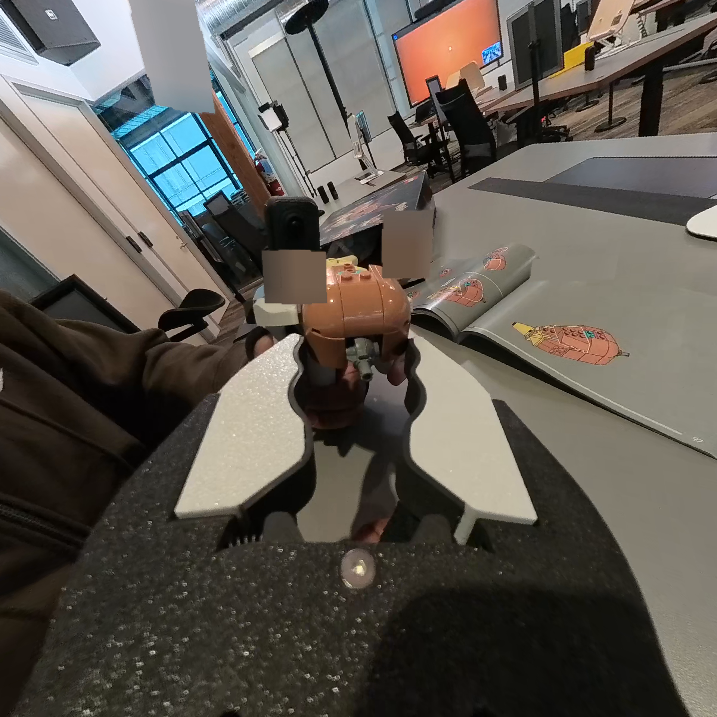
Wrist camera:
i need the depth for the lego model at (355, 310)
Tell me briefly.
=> 119 mm, roughly.
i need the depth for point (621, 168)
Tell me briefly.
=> 425 mm, roughly.
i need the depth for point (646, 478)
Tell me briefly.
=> 158 mm, roughly.
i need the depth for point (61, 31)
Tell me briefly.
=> 2704 mm, roughly.
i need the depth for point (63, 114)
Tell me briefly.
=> 2766 mm, roughly.
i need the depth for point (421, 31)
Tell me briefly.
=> 4278 mm, roughly.
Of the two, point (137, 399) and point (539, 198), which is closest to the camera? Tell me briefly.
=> Point (137, 399) sits closer.
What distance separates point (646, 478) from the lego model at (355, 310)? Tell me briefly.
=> They're about 177 mm apart.
